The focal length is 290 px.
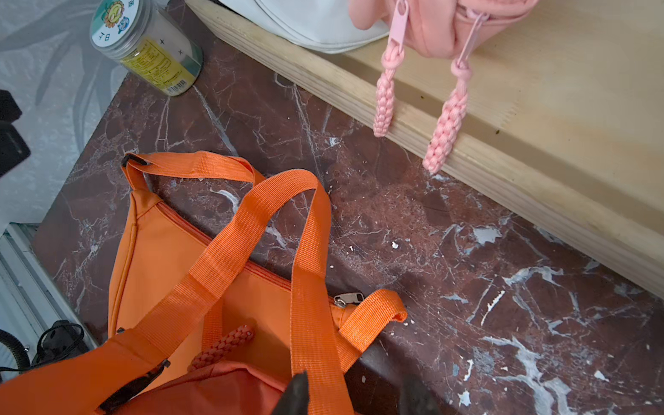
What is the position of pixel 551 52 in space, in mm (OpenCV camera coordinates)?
(191, -125, 242)

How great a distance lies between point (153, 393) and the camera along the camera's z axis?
0.214m

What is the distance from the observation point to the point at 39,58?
0.446m

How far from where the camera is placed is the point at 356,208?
0.283m

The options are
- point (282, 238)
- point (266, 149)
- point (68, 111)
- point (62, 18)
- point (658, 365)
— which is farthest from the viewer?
point (68, 111)

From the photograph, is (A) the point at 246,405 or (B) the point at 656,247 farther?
(A) the point at 246,405

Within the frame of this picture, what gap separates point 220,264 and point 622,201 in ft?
1.082

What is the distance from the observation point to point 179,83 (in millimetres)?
400

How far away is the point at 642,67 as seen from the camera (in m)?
0.214

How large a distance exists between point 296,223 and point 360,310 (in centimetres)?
11.9

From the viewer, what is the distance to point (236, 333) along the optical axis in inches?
10.47

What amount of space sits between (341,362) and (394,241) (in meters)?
0.106

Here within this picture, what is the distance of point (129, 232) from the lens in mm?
355

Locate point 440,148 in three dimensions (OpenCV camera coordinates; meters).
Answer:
(0.078, -0.039, 0.203)

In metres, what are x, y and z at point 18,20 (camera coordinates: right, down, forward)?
(-0.407, -0.227, 0.417)

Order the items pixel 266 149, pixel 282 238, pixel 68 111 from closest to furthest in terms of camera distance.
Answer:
pixel 282 238, pixel 266 149, pixel 68 111

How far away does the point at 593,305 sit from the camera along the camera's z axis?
0.196 meters

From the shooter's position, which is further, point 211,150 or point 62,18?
point 62,18

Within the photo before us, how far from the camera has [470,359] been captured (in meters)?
0.218

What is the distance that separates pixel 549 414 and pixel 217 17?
0.468m

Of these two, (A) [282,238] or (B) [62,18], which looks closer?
(A) [282,238]

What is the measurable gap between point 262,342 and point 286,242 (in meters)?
0.093

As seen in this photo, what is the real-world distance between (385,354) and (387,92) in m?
0.199
